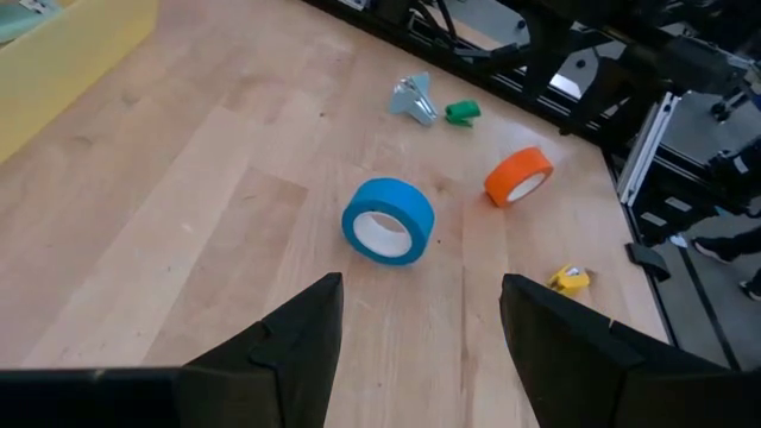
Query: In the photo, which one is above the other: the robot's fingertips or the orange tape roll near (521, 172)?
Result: the orange tape roll near (521, 172)
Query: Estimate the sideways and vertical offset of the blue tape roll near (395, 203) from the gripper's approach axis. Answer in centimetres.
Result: left: 0.3 centimetres, then down: 2.0 centimetres
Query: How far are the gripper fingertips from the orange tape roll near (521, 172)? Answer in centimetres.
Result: 27.0 centimetres
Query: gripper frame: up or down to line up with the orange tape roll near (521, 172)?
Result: down
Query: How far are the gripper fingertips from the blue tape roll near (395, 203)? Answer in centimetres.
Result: 14.0 centimetres
